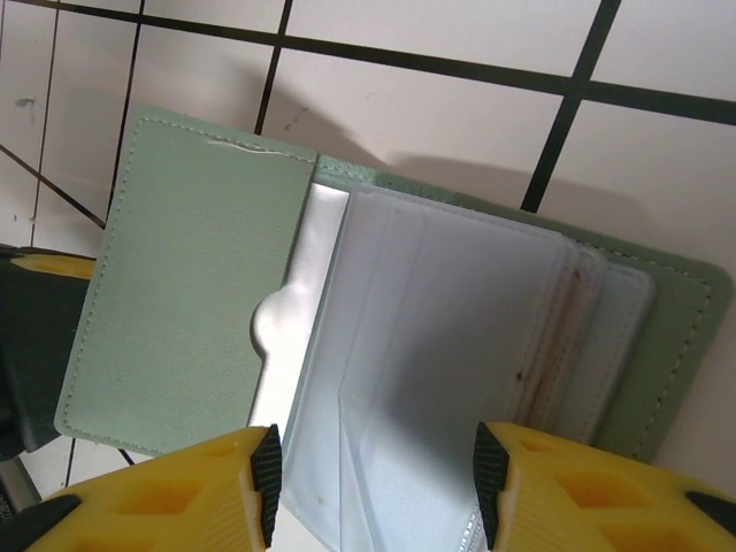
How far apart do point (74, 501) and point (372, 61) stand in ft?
0.397

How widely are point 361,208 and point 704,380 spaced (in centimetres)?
7.8

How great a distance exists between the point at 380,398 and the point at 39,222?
286 millimetres

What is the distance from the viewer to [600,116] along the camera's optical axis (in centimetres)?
9.3

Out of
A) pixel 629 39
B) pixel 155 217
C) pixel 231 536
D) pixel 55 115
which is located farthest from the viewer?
pixel 55 115

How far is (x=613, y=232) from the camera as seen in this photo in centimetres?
9.3

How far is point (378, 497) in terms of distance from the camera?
0.107 meters

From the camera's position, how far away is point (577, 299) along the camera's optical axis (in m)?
0.091

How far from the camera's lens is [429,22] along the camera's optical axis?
117 mm

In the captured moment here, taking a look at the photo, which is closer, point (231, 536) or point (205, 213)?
point (231, 536)

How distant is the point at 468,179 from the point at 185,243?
82 mm

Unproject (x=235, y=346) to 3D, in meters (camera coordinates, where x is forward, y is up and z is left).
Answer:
(0.133, -0.019, 0.039)

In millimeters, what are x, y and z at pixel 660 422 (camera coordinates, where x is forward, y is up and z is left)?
(89, -28, -58)

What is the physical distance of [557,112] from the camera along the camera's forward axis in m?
0.099

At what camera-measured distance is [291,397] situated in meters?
0.129

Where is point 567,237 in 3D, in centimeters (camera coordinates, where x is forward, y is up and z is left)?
(9.0, 0.9, -4.0)

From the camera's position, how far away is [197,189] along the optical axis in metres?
0.131

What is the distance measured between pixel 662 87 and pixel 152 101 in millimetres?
194

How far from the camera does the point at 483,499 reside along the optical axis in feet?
0.304

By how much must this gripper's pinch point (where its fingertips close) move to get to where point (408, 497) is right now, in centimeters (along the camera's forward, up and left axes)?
(1.0, -1.5, -0.7)

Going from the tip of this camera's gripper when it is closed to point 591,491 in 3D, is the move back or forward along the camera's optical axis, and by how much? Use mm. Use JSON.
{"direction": "back", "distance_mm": 23}

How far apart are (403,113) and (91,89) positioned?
7.88 inches

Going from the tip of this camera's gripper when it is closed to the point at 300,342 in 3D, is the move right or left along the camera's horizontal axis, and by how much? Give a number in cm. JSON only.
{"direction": "left", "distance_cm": 2.1}

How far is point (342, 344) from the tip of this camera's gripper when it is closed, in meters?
0.028

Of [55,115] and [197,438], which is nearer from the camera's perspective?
[197,438]

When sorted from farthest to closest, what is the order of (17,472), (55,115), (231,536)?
(17,472), (55,115), (231,536)

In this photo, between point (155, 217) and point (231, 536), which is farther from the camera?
point (155, 217)
